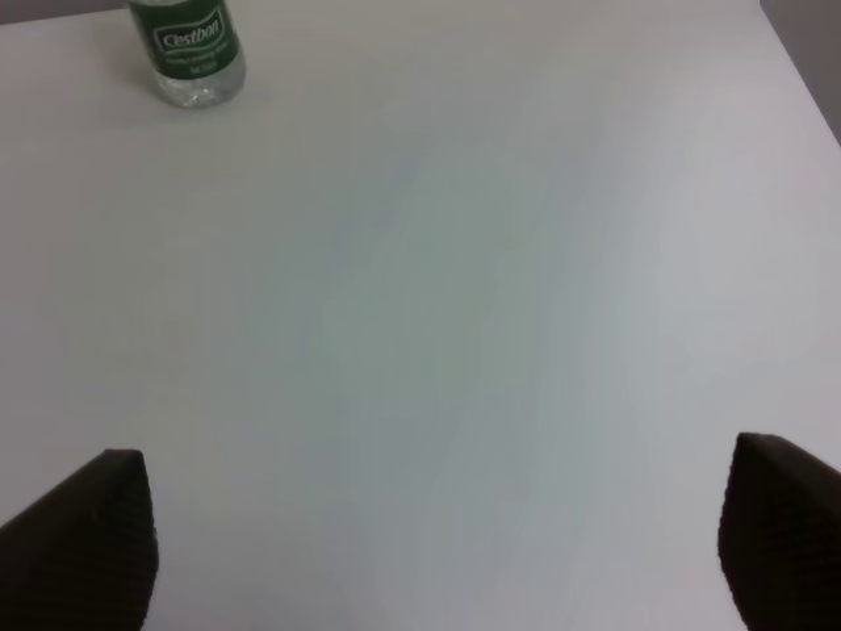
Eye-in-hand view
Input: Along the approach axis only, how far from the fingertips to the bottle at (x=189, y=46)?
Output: 372 mm
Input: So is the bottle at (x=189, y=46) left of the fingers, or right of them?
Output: left
